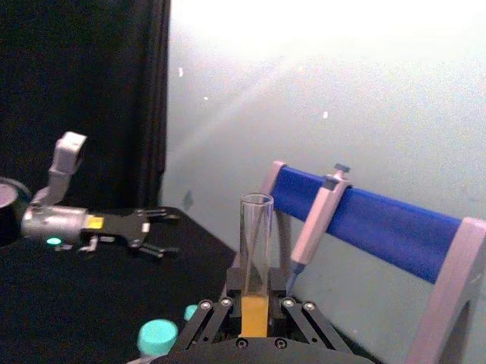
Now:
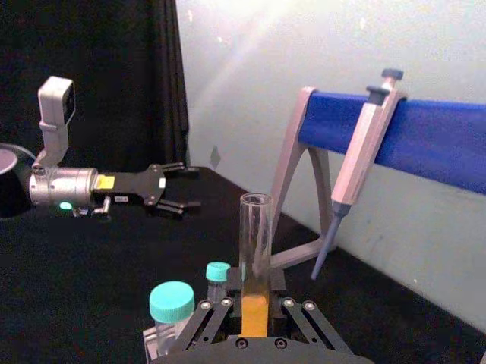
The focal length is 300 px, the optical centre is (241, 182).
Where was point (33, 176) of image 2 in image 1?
[30, 212]
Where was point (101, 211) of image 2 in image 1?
[87, 250]
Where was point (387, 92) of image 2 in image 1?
[338, 182]
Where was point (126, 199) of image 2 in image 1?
[111, 239]
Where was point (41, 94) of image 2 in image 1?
[59, 147]
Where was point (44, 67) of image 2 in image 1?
[34, 99]
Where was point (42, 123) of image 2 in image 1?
[52, 169]
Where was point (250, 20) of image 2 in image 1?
[234, 91]
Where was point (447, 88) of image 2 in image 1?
[383, 178]
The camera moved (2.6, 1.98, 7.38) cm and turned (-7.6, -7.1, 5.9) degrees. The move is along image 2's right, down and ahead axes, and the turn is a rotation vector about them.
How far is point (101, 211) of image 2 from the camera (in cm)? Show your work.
Match in image 1: (87, 250)
Lens distortion: small
Corrected for the turn = (87, 250) rotated by (7.6, 7.1, -5.9) degrees = (139, 219)
Shift in x = 139 − 101 = 38 px
Pixels from centre = 139 − 241 = -102 px
Depth = (focal length × move right − pixels from centre × move ahead) ÷ shift = (300 × 2.6 − (-102) × 7.38) ÷ 38 = (780 − (-752.76)) ÷ 38 = 1532.76 ÷ 38 = 40.3 cm
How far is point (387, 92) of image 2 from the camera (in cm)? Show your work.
Match in image 1: (338, 182)
Lens distortion: small
Corrected for the turn = (338, 182) rotated by (7.6, 7.1, -5.9) degrees = (380, 128)
Shift in y = 128 − 92 = 36 px
Pixels from centre = 128 − 182 = -54 px
Depth = (focal length × move down − pixels from centre × move ahead) ÷ shift = (300 × 1.98 − (-54) × 7.38) ÷ 36 = (594 − (-398.52)) ÷ 36 = 992.52 ÷ 36 = 27.6 cm
